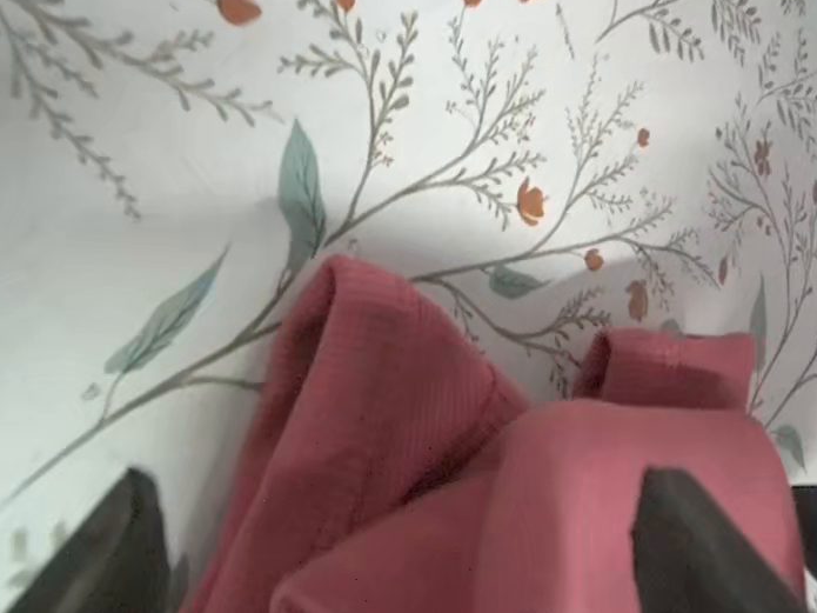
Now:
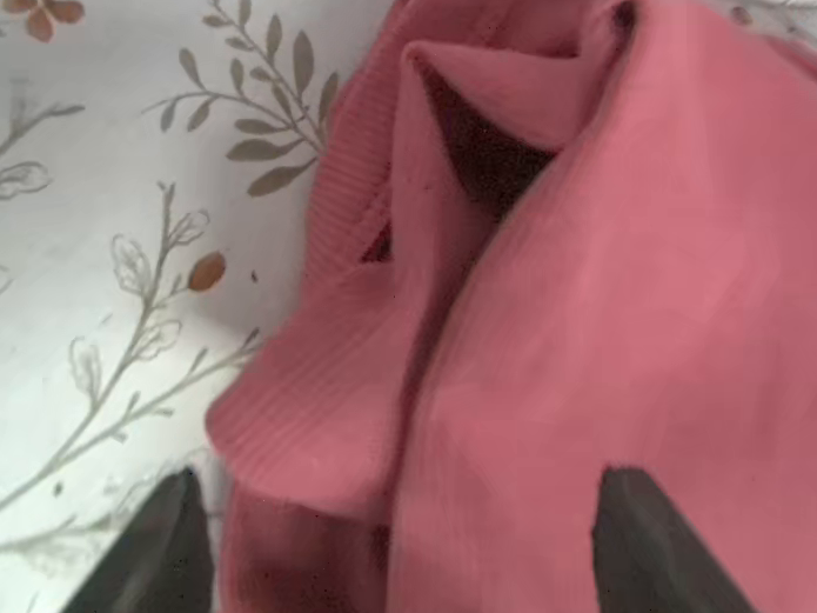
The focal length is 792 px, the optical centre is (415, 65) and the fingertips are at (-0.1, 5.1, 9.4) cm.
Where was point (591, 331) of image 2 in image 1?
out of view
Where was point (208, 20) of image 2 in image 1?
[14, 580]
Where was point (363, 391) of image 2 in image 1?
out of view
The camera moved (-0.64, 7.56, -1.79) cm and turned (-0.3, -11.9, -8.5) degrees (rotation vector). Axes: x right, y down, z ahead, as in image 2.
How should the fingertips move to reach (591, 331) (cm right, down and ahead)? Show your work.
In image 1: out of view, so can't triangulate
Depth by eye ≈ 13.6 cm
Right of the camera ≈ 3.1 cm
Down from the camera ≈ 4.3 cm
From the fingertips = (right, down, depth) - fingertips = (3.1, 4.3, 13.6) - (-0.1, 5.1, 9.4) = (3.2, -0.8, 4.2) cm
If I closed now, would that point be between the fingertips? no
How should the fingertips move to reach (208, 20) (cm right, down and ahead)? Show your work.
In image 1: (14, 580)
Lens distortion: small
Corrected for the turn = (14, 580) rotated by (0.3, 11.9, 8.5) degrees = (141, 483)
Parallax in y = 483 - 20 = 463 px
Pixels from centre = 483 - 65 = 418 px
Depth = (focal length × move down - pixels from centre × move ahead) / parallax = (792 × 7.56 - 418 × (-1.79)) / 463 = (5987.52 - (-748.22)) / 463 = 6735.74 / 463 = 14.5 cm
Right of the camera = (x - centre x) × depth / focal length = (208 - 415) × 14.5 / 792 = -3.8 cm
Down from the camera = (y - centre y) × depth / focal length = (20 - 65) × 14.5 / 792 = -0.8 cm
From the fingertips = (right, down, depth) - fingertips = (-3.8, -0.8, 14.5) - (-0.1, 5.1, 9.4) = (-3.7, -5.9, 5.1) cm
If I closed now, would that point be between the fingertips? no
